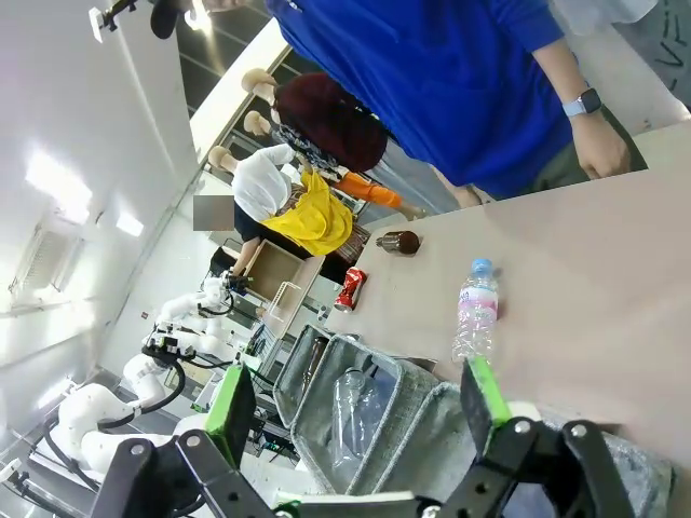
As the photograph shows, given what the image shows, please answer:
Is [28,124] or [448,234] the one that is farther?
[28,124]

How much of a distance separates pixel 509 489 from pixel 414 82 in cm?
61.8

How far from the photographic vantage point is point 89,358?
14.615ft

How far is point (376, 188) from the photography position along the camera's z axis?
9.996 ft

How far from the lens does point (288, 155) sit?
94.45 inches

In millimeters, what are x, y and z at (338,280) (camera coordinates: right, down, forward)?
(-50, 83, 2686)

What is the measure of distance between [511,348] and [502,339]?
0.083 feet

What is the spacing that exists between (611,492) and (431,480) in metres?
0.40

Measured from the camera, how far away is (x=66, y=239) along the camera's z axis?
266.1cm

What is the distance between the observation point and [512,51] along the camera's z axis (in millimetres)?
492

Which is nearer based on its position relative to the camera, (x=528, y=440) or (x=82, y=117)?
(x=528, y=440)

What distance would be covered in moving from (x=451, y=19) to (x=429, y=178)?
185.2 cm

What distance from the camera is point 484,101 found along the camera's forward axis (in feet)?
1.85

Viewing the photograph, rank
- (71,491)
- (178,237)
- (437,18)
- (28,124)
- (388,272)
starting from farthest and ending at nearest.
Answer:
(178,237) > (71,491) > (28,124) > (388,272) > (437,18)

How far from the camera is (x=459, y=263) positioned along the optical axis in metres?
0.68

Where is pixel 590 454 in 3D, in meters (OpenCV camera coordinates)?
(0.067, 0.051, 0.083)

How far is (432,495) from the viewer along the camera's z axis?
0.41 metres

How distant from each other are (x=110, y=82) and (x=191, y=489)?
295.9 cm

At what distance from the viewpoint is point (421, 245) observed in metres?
0.86

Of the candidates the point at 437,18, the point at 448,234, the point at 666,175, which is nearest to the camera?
the point at 666,175

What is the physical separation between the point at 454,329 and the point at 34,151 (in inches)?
98.63

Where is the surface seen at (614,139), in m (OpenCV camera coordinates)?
(0.397, -0.189, 0.457)
